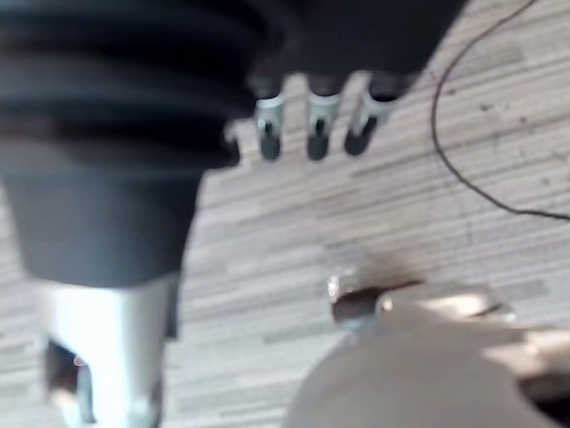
**The point at x=313, y=412 or the point at x=58, y=87, farther from camera?**
point at x=313, y=412

**The point at x=509, y=254 or the point at x=166, y=311, farther from camera?**
point at x=509, y=254

**What is the distance between the point at x=58, y=87 and the point at x=313, y=412, measured point to point? I need it in inches. No need to be exact. Digits only.**
9

**does the camera sit more than 5 in from the point at x=24, y=234**
no

**depth of the point at x=395, y=24
I need it in inches. No need to be exact. Digits only.**
3

